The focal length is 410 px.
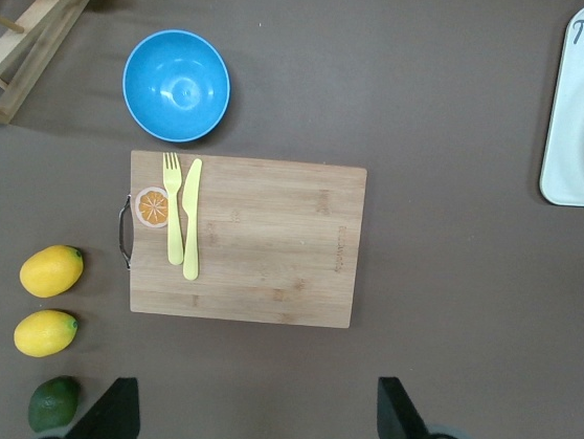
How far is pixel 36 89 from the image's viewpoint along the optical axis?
558 millimetres

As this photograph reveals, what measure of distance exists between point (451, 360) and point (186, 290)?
1.382 ft

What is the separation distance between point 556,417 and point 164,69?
0.792 metres

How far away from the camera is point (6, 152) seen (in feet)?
1.867

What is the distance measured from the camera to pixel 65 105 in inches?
22.10

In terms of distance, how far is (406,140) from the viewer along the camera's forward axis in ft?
1.894

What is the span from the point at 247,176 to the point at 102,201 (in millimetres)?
216

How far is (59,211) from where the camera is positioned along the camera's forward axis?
0.583m

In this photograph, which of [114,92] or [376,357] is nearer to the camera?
[114,92]

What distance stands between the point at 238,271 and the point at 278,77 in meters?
0.280

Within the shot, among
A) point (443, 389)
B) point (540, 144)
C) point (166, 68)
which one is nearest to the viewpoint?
point (166, 68)

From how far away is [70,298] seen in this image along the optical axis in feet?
1.978

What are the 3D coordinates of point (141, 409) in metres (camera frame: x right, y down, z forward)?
(-0.240, 0.303, 0.630)

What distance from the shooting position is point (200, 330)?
61.3 centimetres

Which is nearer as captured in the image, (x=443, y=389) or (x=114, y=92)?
(x=114, y=92)

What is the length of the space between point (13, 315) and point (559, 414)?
873 mm

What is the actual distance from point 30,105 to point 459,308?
68.8cm

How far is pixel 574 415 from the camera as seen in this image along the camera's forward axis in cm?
64.2

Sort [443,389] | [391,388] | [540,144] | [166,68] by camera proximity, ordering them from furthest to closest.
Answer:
[443,389]
[540,144]
[166,68]
[391,388]

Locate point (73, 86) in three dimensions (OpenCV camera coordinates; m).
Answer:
(-0.302, -0.184, 0.558)

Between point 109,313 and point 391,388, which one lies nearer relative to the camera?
point 391,388

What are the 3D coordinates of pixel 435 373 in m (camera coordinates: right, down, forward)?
(0.226, 0.241, 0.629)

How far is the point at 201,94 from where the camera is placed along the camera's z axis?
21.69 inches
